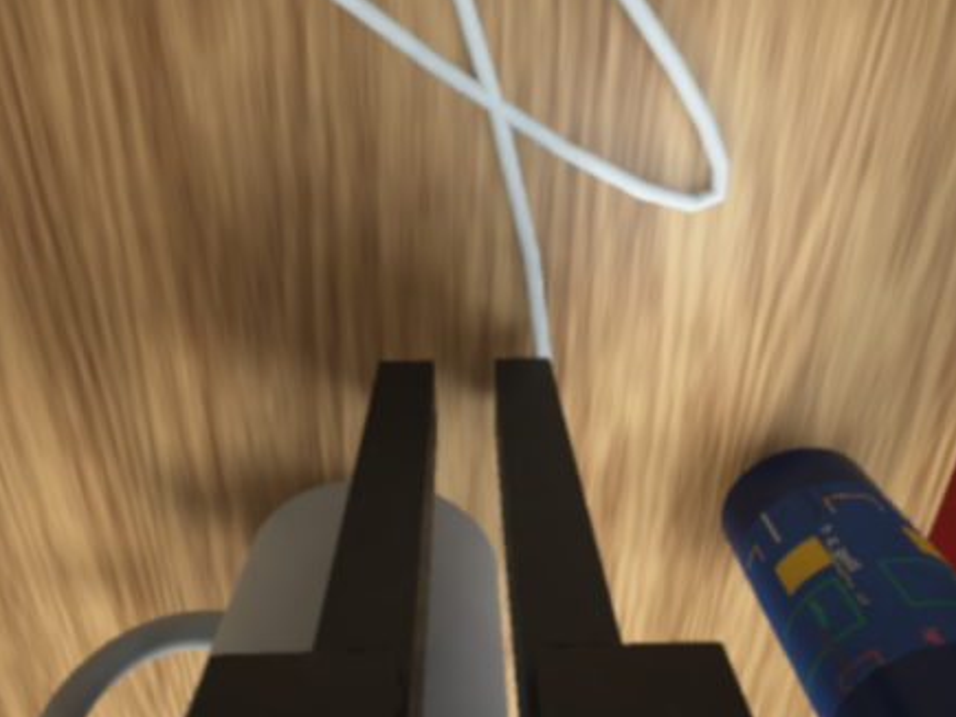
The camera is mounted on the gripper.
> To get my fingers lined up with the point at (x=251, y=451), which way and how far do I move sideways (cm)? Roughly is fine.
left: 6 cm
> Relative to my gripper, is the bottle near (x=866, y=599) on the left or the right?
right
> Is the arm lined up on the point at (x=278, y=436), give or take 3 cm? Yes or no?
no
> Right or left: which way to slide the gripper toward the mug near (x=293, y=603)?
left
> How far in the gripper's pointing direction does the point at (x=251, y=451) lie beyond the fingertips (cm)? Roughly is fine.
approx. 1 cm
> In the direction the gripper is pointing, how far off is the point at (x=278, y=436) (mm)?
approx. 10 mm
